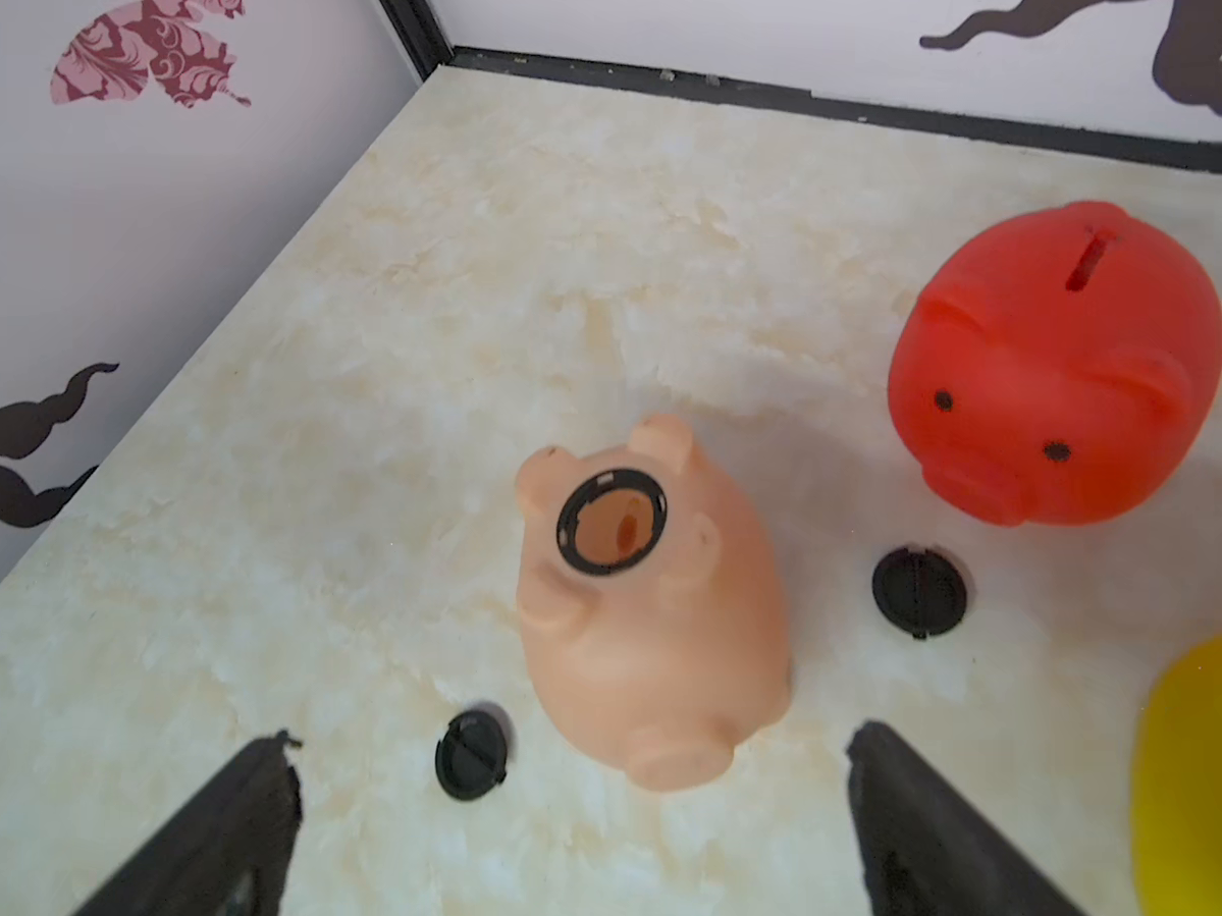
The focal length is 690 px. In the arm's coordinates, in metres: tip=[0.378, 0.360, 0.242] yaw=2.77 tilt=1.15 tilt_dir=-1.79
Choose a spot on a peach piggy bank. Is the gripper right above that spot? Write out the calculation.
Peach piggy bank: pixel (651, 598)
Spot straight below the gripper: (764, 886)
Error right in the image ~ -0.015 m
Error up in the image ~ 0.071 m
Image right, in the arm's axes = (cos(yaw), sin(yaw)) = (cos(2.77), sin(2.77)) = (-0.932, 0.363)
Image up, in the arm's axes = (-sin(yaw), cos(yaw)) = (-0.363, -0.932)
Move = error right * image right + error up * image up = -0.015 * (-0.932, 0.363) + 0.071 * (-0.363, -0.932) = (-0.012, -0.072) m
Target = tip + move = (0.378, 0.360) + (-0.012, -0.072) = (0.366, 0.288) m
Length of the move = sqrt((-0.012)**2 + (-0.072)**2) = 0.073 m
Lined up (within 0.02 m)? 0.073 >= 0.02, so no
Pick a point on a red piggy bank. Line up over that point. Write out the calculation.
Red piggy bank: pixel (1053, 382)
Spot straight below the gripper: (764, 886)
Error right in the image ~ 0.127 m
Error up in the image ~ 0.123 m
Image right, in the arm's axes = (cos(yaw), sin(yaw)) = (cos(2.77), sin(2.77)) = (-0.932, 0.363)
Image up, in the arm's axes = (-sin(yaw), cos(yaw)) = (-0.363, -0.932)
Move = error right * image right + error up * image up = 0.127 * (-0.932, 0.363) + 0.123 * (-0.363, -0.932) = (-0.163, -0.069) m
Target = tip + move = (0.378, 0.360) + (-0.163, -0.069) = (0.215, 0.291) m
Length of the move = sqrt((-0.163)**2 + (-0.069)**2) = 0.177 m
Already lined up (within 0.02 m)? 0.177 >= 0.02, so no
